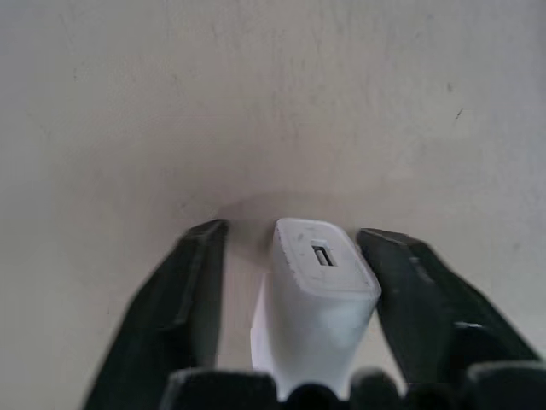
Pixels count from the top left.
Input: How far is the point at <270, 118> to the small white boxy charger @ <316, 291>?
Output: 5.0 cm
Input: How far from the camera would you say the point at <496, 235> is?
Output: 11.5 cm
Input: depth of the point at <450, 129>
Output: 10.0 cm
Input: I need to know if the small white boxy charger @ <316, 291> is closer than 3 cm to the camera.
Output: no
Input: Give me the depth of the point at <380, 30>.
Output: 8.9 cm
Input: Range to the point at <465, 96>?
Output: 9.6 cm
